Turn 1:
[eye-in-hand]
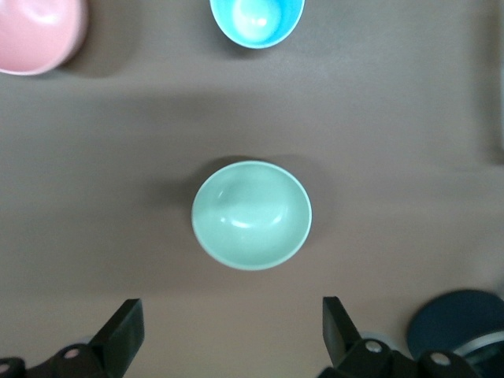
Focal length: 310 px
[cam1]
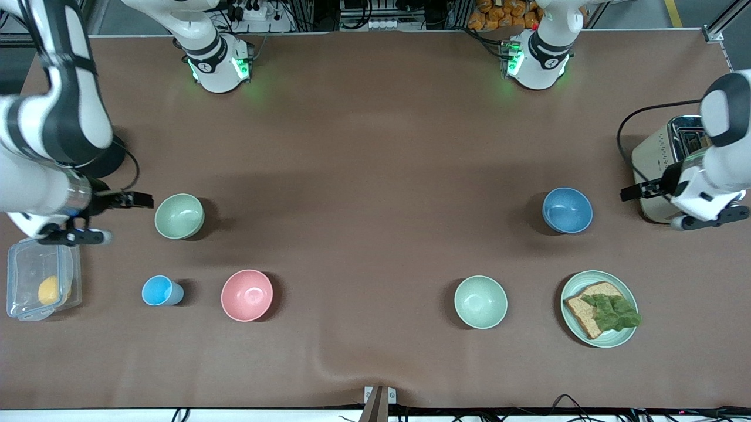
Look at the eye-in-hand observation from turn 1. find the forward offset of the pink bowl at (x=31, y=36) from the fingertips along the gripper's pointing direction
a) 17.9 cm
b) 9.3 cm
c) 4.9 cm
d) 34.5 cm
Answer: a) 17.9 cm
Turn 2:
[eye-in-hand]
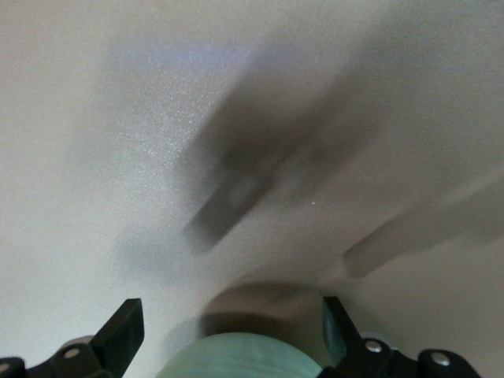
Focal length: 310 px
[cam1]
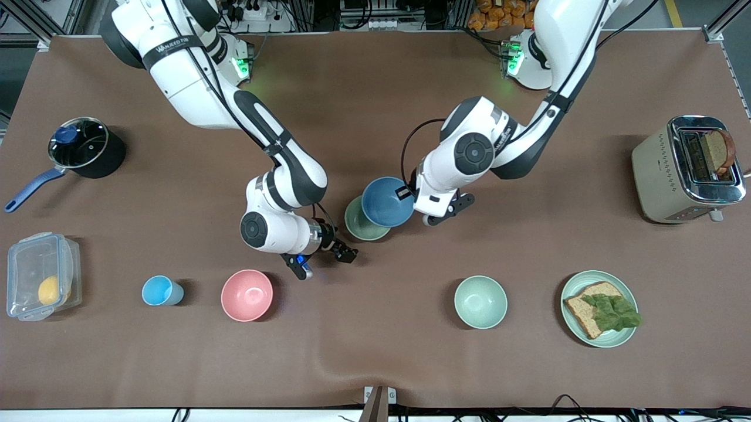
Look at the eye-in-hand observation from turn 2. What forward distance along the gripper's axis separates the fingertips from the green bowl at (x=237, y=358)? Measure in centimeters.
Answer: 0.7 cm
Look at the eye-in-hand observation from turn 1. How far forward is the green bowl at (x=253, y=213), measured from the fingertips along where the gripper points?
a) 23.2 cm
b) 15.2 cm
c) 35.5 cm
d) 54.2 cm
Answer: a) 23.2 cm
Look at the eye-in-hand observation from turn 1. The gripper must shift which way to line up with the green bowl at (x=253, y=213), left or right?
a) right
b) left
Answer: a) right
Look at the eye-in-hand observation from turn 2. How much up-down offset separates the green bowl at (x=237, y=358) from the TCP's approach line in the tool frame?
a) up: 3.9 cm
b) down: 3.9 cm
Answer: b) down: 3.9 cm
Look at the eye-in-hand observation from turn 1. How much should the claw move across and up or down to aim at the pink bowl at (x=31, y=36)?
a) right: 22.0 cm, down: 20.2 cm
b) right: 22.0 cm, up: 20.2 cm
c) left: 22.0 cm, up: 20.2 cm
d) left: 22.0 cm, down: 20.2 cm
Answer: c) left: 22.0 cm, up: 20.2 cm
